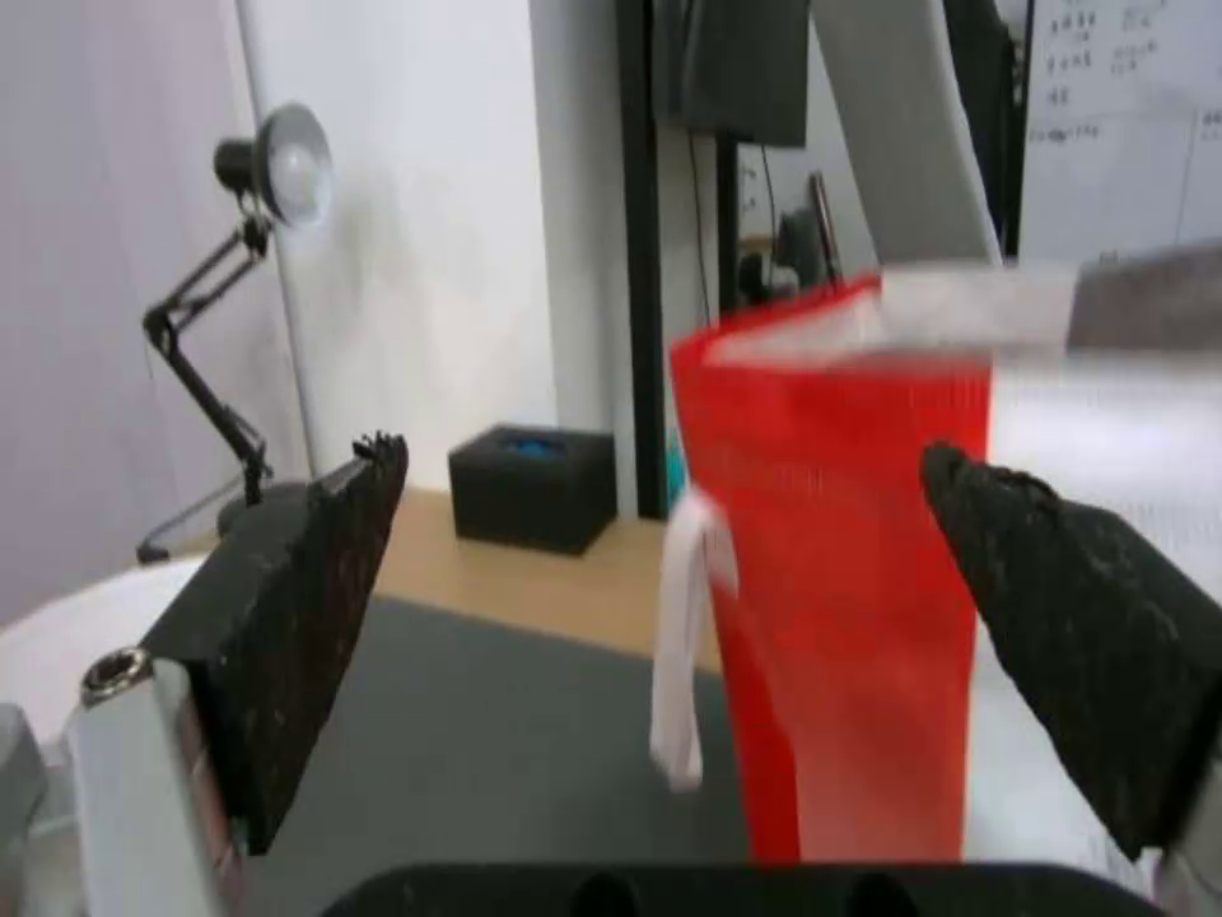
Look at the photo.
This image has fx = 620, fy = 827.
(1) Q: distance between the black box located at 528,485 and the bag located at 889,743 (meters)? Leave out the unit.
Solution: 0.663
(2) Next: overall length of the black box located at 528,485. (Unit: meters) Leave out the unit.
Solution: 0.226
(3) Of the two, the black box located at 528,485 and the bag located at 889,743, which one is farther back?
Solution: black box
